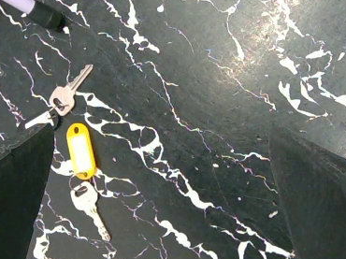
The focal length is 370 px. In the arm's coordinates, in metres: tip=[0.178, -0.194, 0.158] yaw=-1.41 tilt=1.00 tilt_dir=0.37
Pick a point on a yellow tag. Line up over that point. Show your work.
Yellow tag: pixel (80, 148)
Spot straight below the gripper: (217, 128)
Offset right in the picture ~ -0.118 m
Offset up in the picture ~ -0.018 m
Picture right, in the arm's axes = (cos(yaw), sin(yaw)) = (cos(-1.41), sin(-1.41)) = (0.160, -0.987)
Picture up, in the arm's axes = (-sin(yaw), cos(yaw)) = (0.987, 0.160)
Move = offset right * picture right + offset up * picture up = -0.118 * (0.160, -0.987) + (-0.018) * (0.987, 0.160) = (-0.037, 0.114) m
Target = tip + move = (0.178, -0.194) + (-0.037, 0.114) = (0.141, -0.080) m
Distance to move = sqrt((-0.037)**2 + 0.114**2) = 0.120 m
Already lined up (within 0.02 m)? 0.120 >= 0.02, so no
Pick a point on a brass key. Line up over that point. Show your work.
Brass key: pixel (62, 98)
Spot straight below the gripper: (217, 128)
Offset right in the picture ~ -0.140 m
Offset up in the picture ~ 0.026 m
Picture right, in the arm's axes = (cos(yaw), sin(yaw)) = (cos(-1.41), sin(-1.41)) = (0.160, -0.987)
Picture up, in the arm's axes = (-sin(yaw), cos(yaw)) = (0.987, 0.160)
Move = offset right * picture right + offset up * picture up = -0.140 * (0.160, -0.987) + 0.026 * (0.987, 0.160) = (0.003, 0.142) m
Target = tip + move = (0.178, -0.194) + (0.003, 0.142) = (0.181, -0.052) m
Distance to move = sqrt(0.003**2 + 0.142**2) = 0.142 m
Already lined up (within 0.02 m)? 0.142 >= 0.02, so no
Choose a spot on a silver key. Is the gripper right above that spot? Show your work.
Silver key: pixel (88, 203)
Spot straight below the gripper: (217, 128)
Offset right in the picture ~ -0.113 m
Offset up in the picture ~ -0.065 m
Picture right, in the arm's axes = (cos(yaw), sin(yaw)) = (cos(-1.41), sin(-1.41)) = (0.160, -0.987)
Picture up, in the arm's axes = (-sin(yaw), cos(yaw)) = (0.987, 0.160)
Move = offset right * picture right + offset up * picture up = -0.113 * (0.160, -0.987) + (-0.065) * (0.987, 0.160) = (-0.082, 0.101) m
Target = tip + move = (0.178, -0.194) + (-0.082, 0.101) = (0.096, -0.093) m
Distance to move = sqrt((-0.082)**2 + 0.101**2) = 0.130 m
Lined up (within 0.02 m)? 0.130 >= 0.02, so no
